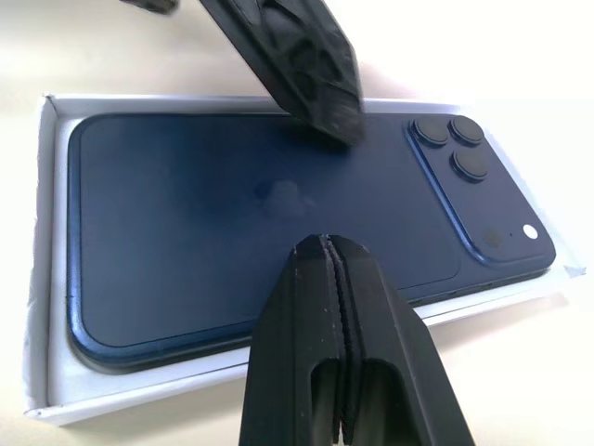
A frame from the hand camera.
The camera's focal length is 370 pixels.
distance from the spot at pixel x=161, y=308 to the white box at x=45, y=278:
2.9 cm
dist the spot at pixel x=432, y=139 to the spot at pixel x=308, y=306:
10.5 cm
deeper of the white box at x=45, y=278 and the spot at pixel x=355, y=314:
the white box at x=45, y=278
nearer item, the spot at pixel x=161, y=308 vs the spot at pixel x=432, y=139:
the spot at pixel x=161, y=308
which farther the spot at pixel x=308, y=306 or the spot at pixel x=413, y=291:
the spot at pixel x=413, y=291
